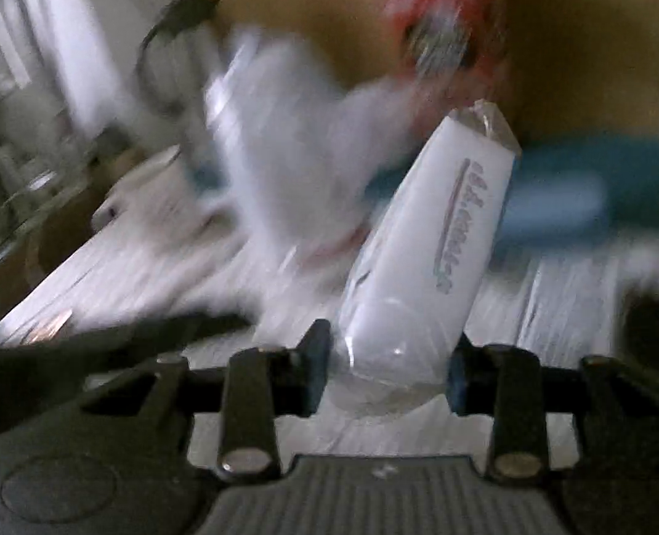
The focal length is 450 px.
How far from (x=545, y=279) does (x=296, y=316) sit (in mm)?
154

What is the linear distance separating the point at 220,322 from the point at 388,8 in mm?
311

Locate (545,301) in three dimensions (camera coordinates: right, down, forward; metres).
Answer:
(0.111, 0.020, 0.218)

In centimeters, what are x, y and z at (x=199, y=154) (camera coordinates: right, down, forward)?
(-19.2, -16.0, 63.3)

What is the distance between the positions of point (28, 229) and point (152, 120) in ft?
1.027

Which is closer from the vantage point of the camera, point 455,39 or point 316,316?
point 316,316

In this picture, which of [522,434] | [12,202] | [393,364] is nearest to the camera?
[522,434]

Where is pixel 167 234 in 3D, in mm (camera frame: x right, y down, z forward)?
(-173, -32, 465)

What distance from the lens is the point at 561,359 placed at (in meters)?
0.183

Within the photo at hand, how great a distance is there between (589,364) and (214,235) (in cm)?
41.3

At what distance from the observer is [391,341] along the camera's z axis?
0.348ft

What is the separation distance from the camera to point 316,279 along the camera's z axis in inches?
11.98

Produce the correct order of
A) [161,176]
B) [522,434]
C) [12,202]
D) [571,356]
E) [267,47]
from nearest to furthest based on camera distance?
1. [522,434]
2. [571,356]
3. [267,47]
4. [161,176]
5. [12,202]

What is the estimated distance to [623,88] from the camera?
0.346 m

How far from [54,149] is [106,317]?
586 mm

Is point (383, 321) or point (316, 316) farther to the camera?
point (316, 316)

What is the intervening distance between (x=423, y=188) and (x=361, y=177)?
198mm

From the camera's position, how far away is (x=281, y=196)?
0.919 feet

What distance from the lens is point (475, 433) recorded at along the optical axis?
6.93 inches

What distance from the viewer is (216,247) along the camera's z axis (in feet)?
1.396

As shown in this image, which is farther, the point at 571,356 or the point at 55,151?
the point at 55,151

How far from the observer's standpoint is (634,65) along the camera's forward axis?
1.067 ft

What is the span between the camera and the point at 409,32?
0.354 meters
